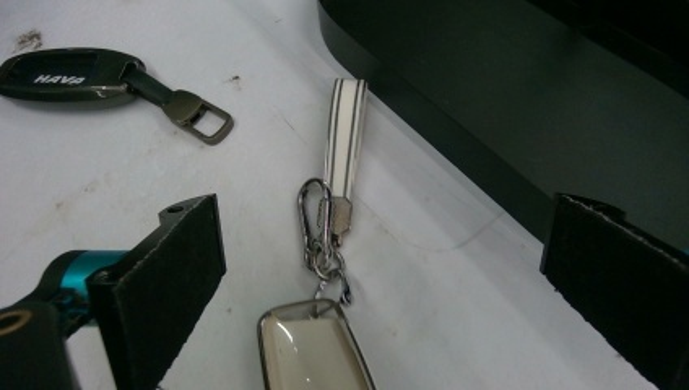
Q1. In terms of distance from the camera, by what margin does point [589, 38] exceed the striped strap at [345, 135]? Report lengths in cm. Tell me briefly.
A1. Around 4.2 centimetres, I think.

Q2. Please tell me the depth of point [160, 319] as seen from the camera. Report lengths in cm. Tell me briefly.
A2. It's roughly 6.7 centimetres from the lens.

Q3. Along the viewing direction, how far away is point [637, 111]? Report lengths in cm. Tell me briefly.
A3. Close to 19.5 centimetres.

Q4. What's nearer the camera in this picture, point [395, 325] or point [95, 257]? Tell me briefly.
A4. Point [95, 257] sits closer.

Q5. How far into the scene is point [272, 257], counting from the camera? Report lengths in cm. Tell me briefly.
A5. 16.8 centimetres.

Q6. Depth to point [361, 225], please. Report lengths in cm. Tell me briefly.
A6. It's roughly 17.4 centimetres from the lens.

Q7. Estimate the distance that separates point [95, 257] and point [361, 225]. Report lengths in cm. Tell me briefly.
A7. It's about 12.0 centimetres.

